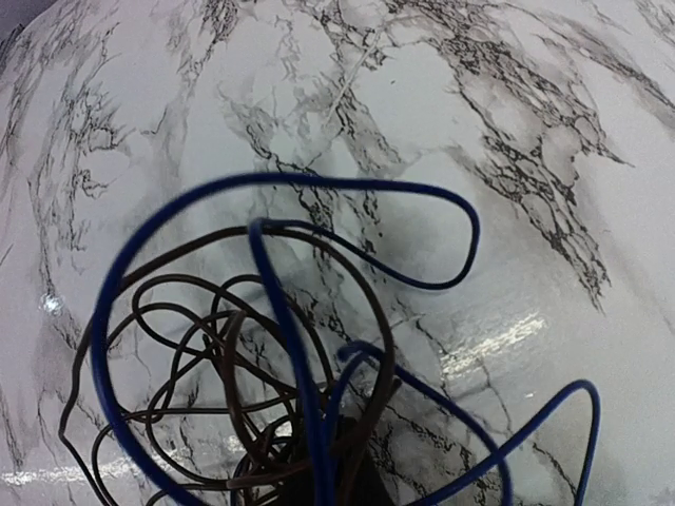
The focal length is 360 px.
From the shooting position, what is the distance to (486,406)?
0.09m

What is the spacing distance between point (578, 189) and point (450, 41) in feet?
0.27

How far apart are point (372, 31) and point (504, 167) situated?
3.46 inches

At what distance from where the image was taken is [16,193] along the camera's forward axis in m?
0.18

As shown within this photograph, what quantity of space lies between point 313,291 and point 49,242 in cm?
14.8

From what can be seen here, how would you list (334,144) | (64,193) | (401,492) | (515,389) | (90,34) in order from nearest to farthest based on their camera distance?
1. (401,492)
2. (515,389)
3. (334,144)
4. (64,193)
5. (90,34)

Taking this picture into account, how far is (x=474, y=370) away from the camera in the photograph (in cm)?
9.5

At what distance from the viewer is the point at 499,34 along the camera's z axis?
13.0 centimetres

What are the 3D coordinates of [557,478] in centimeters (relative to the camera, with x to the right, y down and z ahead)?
(6.8, 6.8, 7.8)

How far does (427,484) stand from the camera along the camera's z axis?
88mm

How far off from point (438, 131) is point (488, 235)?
1.66 inches

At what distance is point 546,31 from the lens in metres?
0.13

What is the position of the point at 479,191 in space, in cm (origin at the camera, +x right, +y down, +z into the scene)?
(4.9, -1.9, 11.1)

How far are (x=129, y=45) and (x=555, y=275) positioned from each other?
268mm

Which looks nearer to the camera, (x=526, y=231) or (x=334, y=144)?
(x=526, y=231)

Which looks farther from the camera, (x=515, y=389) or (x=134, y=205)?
(x=134, y=205)

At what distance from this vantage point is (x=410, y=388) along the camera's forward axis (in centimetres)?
9.8

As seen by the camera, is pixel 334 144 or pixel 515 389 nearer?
pixel 515 389

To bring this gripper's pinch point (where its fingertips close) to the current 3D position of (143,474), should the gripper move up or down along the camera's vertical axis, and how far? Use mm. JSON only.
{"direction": "down", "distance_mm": 31}

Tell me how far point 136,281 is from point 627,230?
181 millimetres

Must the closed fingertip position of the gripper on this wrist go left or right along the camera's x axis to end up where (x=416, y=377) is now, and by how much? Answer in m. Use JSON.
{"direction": "right", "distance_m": 0.024}

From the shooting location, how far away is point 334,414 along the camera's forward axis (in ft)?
0.30

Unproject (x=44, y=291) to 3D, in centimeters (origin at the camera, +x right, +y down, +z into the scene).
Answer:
(-14.1, 2.1, 14.2)

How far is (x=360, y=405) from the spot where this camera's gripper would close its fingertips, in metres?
0.01

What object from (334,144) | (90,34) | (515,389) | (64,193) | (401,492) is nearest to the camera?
(401,492)

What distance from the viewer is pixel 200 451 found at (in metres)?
0.10

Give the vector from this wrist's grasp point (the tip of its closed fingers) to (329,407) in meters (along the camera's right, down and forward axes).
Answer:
(-0.001, -0.008, 0.001)
